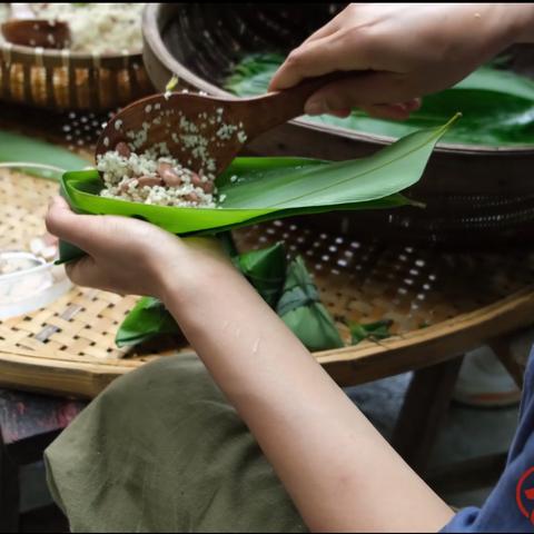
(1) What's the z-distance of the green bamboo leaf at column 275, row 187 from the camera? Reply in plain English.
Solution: The camera is 86.0 cm from the green bamboo leaf at column 275, row 187.
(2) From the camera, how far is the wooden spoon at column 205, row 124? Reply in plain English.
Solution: Somewhere near 86.0 cm.
